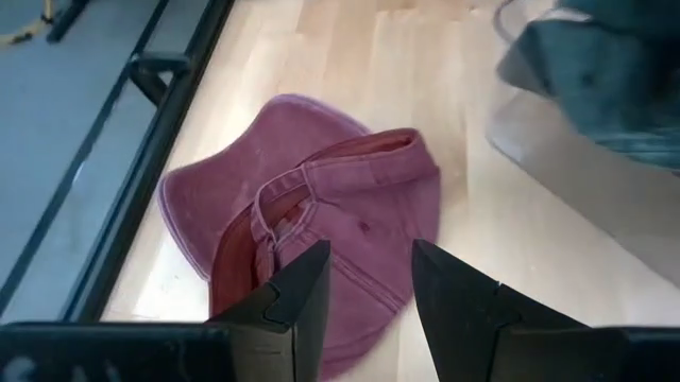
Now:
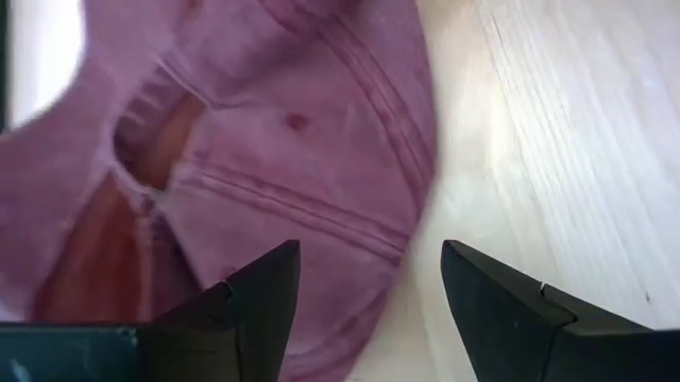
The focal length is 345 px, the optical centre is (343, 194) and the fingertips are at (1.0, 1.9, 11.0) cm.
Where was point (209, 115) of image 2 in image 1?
[314, 202]
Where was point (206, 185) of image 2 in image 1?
[305, 241]
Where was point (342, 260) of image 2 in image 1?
[368, 303]
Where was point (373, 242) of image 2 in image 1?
[385, 302]
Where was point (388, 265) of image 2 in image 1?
[391, 313]
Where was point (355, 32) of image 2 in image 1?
[407, 194]
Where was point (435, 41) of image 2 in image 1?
[444, 212]
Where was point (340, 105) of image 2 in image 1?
[388, 226]
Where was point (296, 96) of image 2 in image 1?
[367, 212]
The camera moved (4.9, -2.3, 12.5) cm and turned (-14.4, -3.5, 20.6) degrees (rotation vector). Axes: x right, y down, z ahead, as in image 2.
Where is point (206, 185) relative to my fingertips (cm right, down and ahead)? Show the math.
Same point in image 1: (305, 241)
Lens distortion: small
Without the rotation = (305, 241) rotated by (14.4, 3.5, -20.6) degrees = (329, 162)
Parallax in x = 329 - 206 = 123 px
Pixels from centre = 329 - 343 = -14 px
Depth = (focal length × move right - pixels from centre × move ahead) / parallax = (345 × 4.9 - (-14) × 12.5) / 123 = (1690.5 - (-175)) / 123 = 1865.5 / 123 = 15.2 cm
Right of the camera = (x - centre x) × depth / focal length = (206 - 343) × 15.2 / 345 = -6.0 cm
Down from the camera = (y - centre y) × depth / focal length = (185 - 194) × 15.2 / 345 = -0.4 cm
From the fingertips = (right, down, depth) - fingertips = (-6.0, -0.4, 15.2) - (1.0, 1.9, 11.0) = (-7.0, -2.3, 4.2) cm
Between the fingers? no
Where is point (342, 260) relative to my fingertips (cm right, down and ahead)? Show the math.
Same point in image 1: (368, 303)
Lens distortion: small
Without the rotation = (368, 303) rotated by (14.4, 3.5, -20.6) degrees = (408, 196)
Parallax in x = 408 - 342 = 66 px
Pixels from centre = 408 - 343 = 65 px
Depth = (focal length × move right - pixels from centre × move ahead) / parallax = (345 × 4.9 - 65 × 12.5) / 66 = (1690.5 - 812.5) / 66 = 878 / 66 = 13.3 cm
Right of the camera = (x - centre x) × depth / focal length = (342 - 343) × 13.3 / 345 = 0.0 cm
Down from the camera = (y - centre y) × depth / focal length = (260 - 194) × 13.3 / 345 = 2.5 cm
From the fingertips = (right, down, depth) - fingertips = (0.0, 2.5, 13.3) - (1.0, 1.9, 11.0) = (-1.0, 0.6, 2.3) cm
Between the fingers? no
